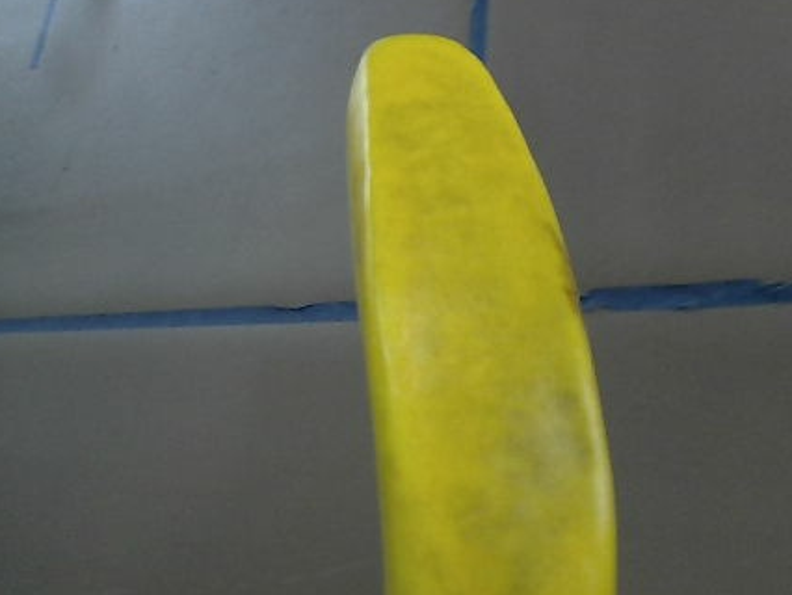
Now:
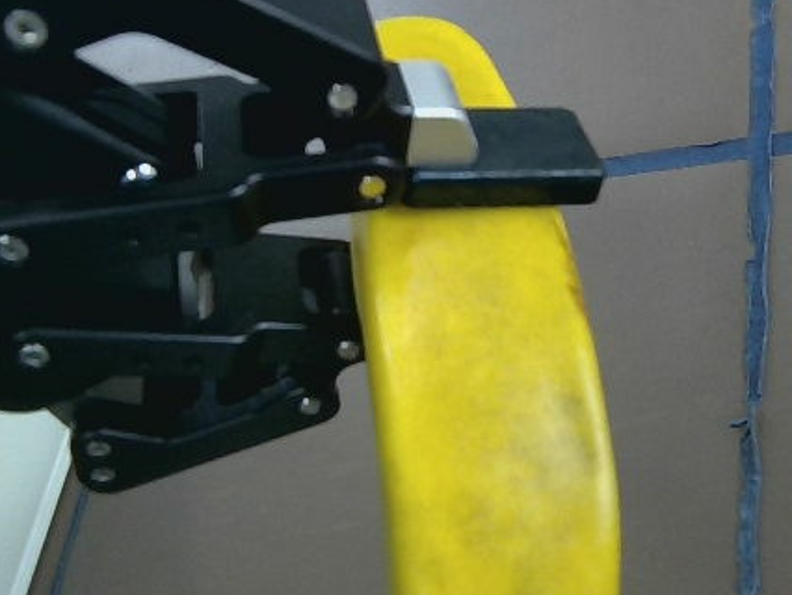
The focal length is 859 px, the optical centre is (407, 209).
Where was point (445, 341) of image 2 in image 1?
moved
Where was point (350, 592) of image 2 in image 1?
out of view
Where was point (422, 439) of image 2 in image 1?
moved
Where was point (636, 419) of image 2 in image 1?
[344, 566]
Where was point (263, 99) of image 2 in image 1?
moved
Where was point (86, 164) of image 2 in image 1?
out of view
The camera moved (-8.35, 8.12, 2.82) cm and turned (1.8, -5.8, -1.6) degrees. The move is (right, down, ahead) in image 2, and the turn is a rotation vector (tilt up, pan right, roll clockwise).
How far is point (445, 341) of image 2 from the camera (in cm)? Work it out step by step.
Same point in image 1: it moved, so can't triangulate
Depth ≈ 13.1 cm
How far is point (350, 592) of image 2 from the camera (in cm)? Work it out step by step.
Same point in image 1: out of view, so can't triangulate
Depth ≈ 38.2 cm
